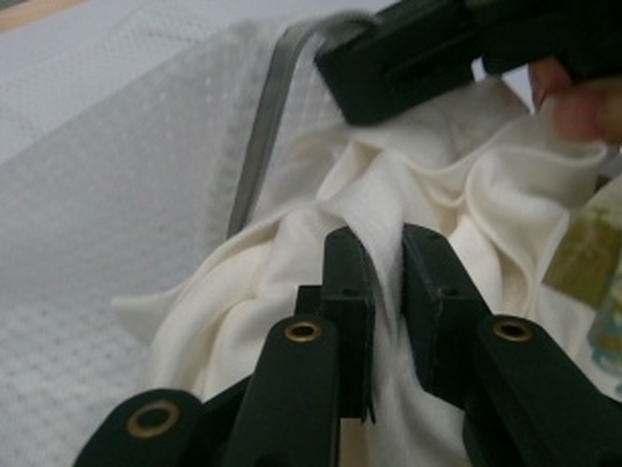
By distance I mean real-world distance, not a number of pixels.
[INFO] range the spot at 206,447 to the spot at 596,404: 5 cm.
[INFO] the spot at 206,447 camera depth: 6 cm.
[INFO] range to the spot at 508,176: 13 cm.
[INFO] the spot at 508,176 → the spot at 158,206 length: 15 cm.
[INFO] the spot at 125,249/the spot at 596,404 closer to camera: The spot at 596,404.
